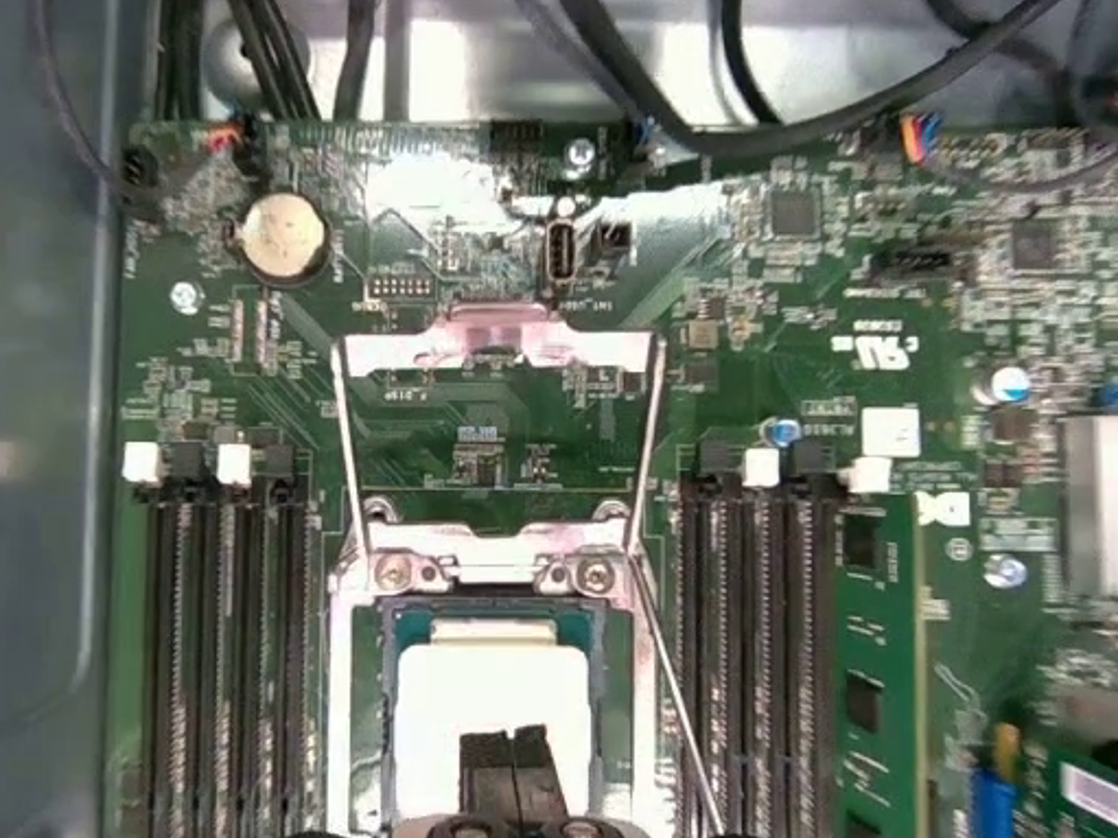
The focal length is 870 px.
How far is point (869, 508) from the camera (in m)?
0.18
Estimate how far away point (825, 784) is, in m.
0.20
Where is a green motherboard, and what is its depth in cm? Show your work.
Position in the image: (784, 390)
Opposite edges: (116, 516), (1096, 521)
Size in pixels = √((1096 - 116)² + (521 - 516)²) = 980 px
Real size ≈ 22.7 cm
Distance = focal length · real size / size in pixels = 870 · 22.7 / 980 = 20.2 cm
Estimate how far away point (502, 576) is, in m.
0.20
